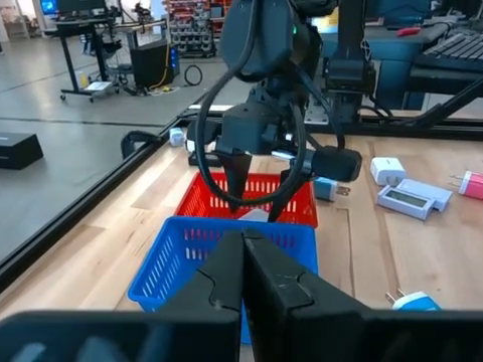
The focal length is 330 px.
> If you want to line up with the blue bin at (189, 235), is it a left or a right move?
left
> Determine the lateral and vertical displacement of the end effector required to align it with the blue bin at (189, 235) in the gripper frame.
3.4 cm left and 11.9 cm down
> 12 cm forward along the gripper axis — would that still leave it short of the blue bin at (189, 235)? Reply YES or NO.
YES
